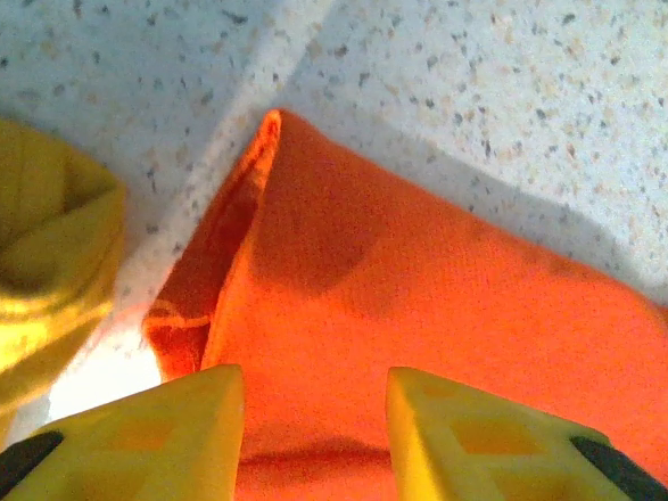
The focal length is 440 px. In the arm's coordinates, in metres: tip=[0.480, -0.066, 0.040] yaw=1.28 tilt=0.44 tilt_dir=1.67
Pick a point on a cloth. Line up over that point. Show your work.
Cloth: at (33, 211)
Where the gripper would land: (280, 337)
Offset right in the image ≈ -0.047 m
Offset up in the image ≈ 0.041 m
Image right, in the arm's axes = (cos(yaw), sin(yaw)) = (cos(1.28), sin(1.28)) = (0.287, 0.958)
Image up, in the arm's axes = (-sin(yaw), cos(yaw)) = (-0.958, 0.287)
Move = offset right × image right + offset up × image up = -0.047 × (0.287, 0.958) + 0.041 × (-0.958, 0.287) = (-0.053, -0.033) m
Target = tip + move = (0.480, -0.066) + (-0.053, -0.033) = (0.427, -0.099) m
Length of the move = √((-0.053)² + (-0.033)²) = 0.062 m
Lined up to begin with (within 0.02 m)? 0.062 ≥ 0.02, so no
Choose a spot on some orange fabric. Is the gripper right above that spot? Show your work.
Orange fabric: at (329, 273)
Where the gripper would land: (280, 337)
Offset right in the image ≈ 0.013 m
Offset up in the image ≈ 0.015 m
Image right, in the arm's axes = (cos(yaw), sin(yaw)) = (cos(1.28), sin(1.28)) = (0.287, 0.958)
Image up, in the arm's axes = (-sin(yaw), cos(yaw)) = (-0.958, 0.287)
Move = offset right × image right + offset up × image up = 0.013 × (0.287, 0.958) + 0.015 × (-0.958, 0.287) = (-0.011, 0.017) m
Target = tip + move = (0.480, -0.066) + (-0.011, 0.017) = (0.469, -0.049) m
Length of the move = √((-0.011)² + 0.017²) = 0.02025 m
Lined up (within 0.02 m)? 0.02025 ≥ 0.02, so no
